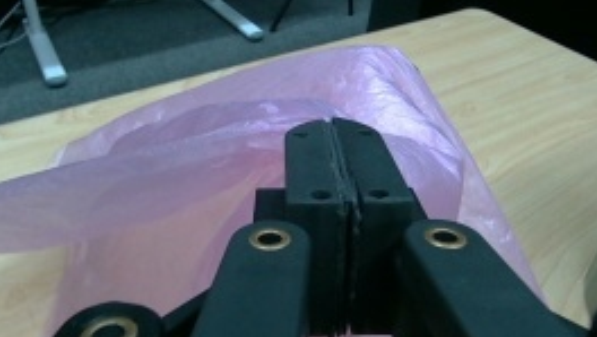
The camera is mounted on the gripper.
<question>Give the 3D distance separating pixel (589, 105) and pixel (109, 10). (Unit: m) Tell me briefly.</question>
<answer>Straight-line distance, pixel (589, 105) to pixel (109, 10): 2.04 m.</answer>
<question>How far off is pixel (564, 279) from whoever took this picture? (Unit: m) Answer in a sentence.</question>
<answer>From the viewpoint of this photo, pixel (564, 279) is 0.35 m away.</answer>
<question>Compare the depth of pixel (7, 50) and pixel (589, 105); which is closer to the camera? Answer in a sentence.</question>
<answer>Of pixel (7, 50) and pixel (589, 105), the camera is closer to pixel (589, 105).</answer>
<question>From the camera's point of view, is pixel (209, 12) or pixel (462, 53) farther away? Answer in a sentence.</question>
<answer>Ranking pixel (462, 53) and pixel (209, 12) by depth, the farther comes out as pixel (209, 12).</answer>
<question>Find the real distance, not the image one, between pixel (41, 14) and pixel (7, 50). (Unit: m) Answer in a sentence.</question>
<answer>Between pixel (41, 14) and pixel (7, 50), the distance is 0.29 m.</answer>
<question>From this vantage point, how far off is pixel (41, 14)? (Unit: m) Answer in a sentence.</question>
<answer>In this image, the depth of pixel (41, 14) is roughly 1.98 m.</answer>
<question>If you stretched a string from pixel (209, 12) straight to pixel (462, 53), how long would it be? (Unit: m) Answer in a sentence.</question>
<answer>Going straight from pixel (209, 12) to pixel (462, 53) covers 1.75 m.</answer>
